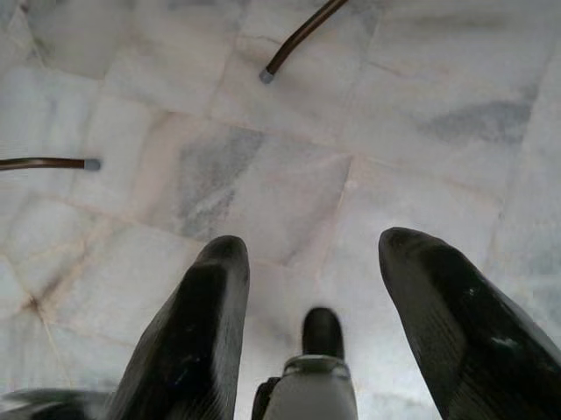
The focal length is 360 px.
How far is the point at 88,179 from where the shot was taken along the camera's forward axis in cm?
78.0

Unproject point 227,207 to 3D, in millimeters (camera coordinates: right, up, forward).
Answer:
(-108, 3, 710)

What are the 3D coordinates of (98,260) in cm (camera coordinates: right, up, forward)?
(-38.0, -10.6, 73.5)

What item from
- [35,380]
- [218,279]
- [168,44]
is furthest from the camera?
[168,44]

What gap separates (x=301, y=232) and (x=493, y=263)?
342 mm

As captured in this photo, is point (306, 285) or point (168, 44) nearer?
point (306, 285)

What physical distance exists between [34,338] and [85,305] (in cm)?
12.7

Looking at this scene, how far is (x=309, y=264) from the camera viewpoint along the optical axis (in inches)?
26.19

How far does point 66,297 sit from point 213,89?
536mm

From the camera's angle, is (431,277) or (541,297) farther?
(541,297)

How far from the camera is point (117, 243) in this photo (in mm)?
735

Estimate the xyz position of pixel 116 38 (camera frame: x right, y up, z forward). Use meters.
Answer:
(-0.404, 0.418, 0.859)

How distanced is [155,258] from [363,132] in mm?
485

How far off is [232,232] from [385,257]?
61.2 cm

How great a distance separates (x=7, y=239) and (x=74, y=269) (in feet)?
0.617

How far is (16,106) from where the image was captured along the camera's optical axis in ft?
2.847

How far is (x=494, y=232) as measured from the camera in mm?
627

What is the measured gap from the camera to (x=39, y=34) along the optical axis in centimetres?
89.2

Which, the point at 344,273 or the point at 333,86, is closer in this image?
the point at 344,273

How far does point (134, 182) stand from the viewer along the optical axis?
755mm

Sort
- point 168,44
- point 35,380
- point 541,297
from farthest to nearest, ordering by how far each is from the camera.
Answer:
1. point 168,44
2. point 35,380
3. point 541,297

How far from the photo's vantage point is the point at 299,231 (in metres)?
0.680

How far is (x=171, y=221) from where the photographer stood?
0.724m
